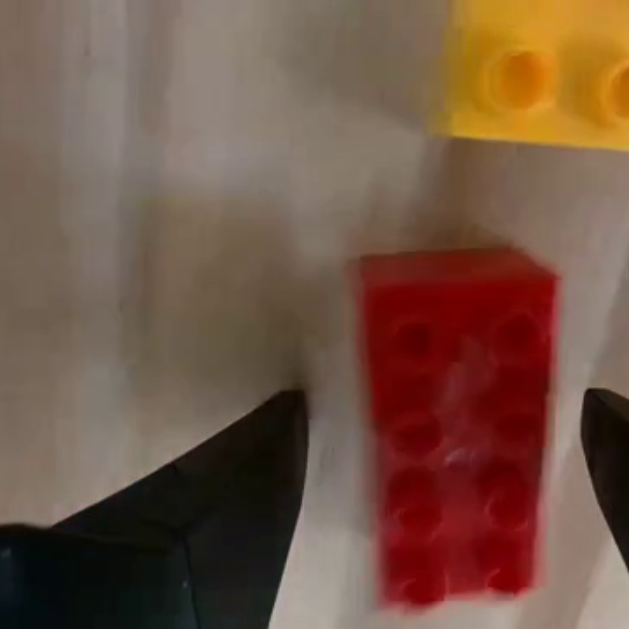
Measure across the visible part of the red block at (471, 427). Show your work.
True size: about 3.0 cm
Endpoints: (372, 431), (548, 424)
Size in pixels = sqrt((548 - 372)^2 + (431 - 424)^2) = 176 px
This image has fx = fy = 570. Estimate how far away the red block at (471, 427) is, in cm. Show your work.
Distance from the camera = focal length * true size / size in pixels = 570 * 3.0 / 176 = 9.7 cm
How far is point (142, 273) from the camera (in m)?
0.10
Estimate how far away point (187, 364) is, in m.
0.11
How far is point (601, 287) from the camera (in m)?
0.11
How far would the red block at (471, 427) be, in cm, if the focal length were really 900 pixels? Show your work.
Distance from the camera = focal length * true size / size in pixels = 900 * 3.0 / 176 = 15.3 cm
